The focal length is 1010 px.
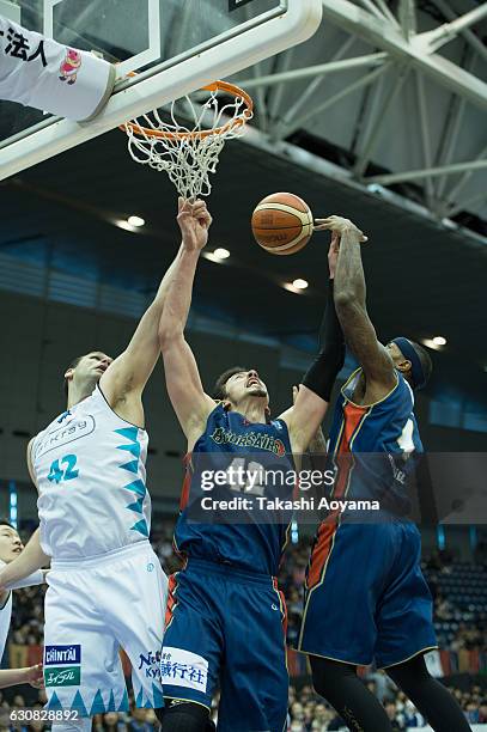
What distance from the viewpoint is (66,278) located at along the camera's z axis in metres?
20.4

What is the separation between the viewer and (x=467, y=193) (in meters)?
16.7

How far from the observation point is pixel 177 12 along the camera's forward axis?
5047 mm

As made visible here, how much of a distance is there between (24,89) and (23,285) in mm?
15966

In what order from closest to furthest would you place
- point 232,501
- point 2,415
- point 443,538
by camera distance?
point 232,501 < point 2,415 < point 443,538

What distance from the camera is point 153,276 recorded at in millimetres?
19812

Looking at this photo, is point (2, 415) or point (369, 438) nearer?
point (369, 438)

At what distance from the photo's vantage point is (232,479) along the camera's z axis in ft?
14.4

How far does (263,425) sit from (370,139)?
33.1ft

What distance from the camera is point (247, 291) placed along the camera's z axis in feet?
65.8

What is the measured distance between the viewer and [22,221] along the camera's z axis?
17.2 metres

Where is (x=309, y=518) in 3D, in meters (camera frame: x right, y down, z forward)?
(0.34, 0.78, 5.16)

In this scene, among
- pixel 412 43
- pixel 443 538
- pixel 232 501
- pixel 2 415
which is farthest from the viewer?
pixel 443 538

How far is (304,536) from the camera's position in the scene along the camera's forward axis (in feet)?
81.3

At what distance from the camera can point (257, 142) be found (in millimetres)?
13289

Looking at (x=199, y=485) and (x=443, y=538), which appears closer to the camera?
(x=199, y=485)

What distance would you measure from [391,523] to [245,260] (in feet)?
45.8

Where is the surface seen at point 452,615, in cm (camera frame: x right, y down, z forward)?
(459, 547, 2222)

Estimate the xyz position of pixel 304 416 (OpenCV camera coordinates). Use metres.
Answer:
(0.28, 0.23, 4.60)

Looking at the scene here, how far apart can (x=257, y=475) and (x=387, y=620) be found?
0.82m

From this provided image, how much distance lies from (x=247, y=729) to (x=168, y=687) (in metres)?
0.37

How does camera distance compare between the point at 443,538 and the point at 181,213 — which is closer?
the point at 181,213

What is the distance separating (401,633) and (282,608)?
503mm
